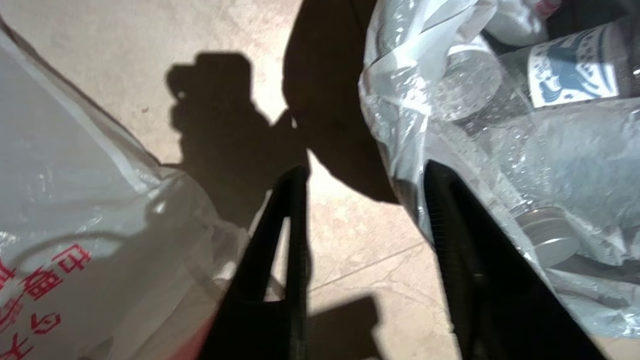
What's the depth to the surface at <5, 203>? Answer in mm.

About 288 mm.

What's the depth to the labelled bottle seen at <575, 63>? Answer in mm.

About 259 mm.

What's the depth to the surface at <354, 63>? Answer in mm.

About 422 mm.

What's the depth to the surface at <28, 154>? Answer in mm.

About 305 mm.

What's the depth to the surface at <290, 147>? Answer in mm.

About 430 mm.

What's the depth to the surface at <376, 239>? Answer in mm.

About 461 mm.

